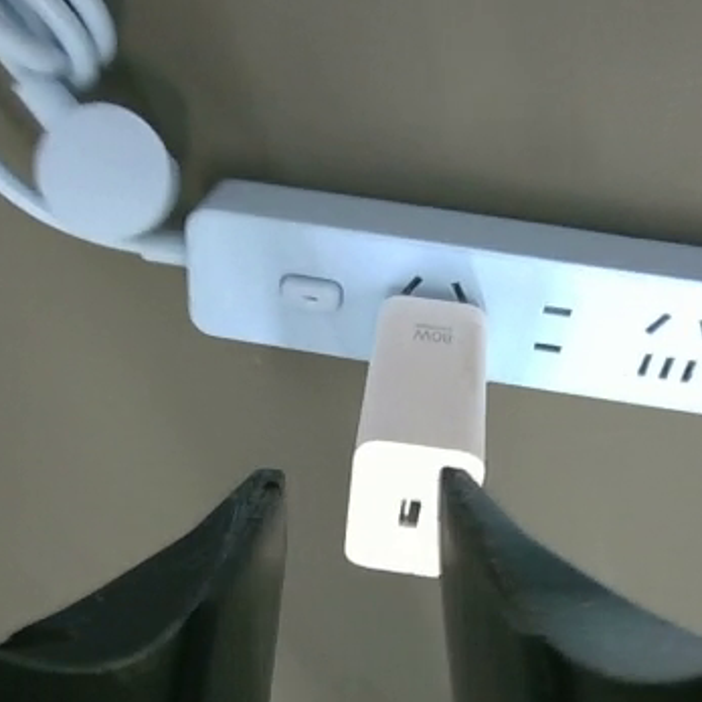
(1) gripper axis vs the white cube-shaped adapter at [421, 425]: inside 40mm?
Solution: yep
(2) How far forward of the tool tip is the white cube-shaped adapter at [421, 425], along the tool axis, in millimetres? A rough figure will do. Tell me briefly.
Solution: Roughly 33mm.
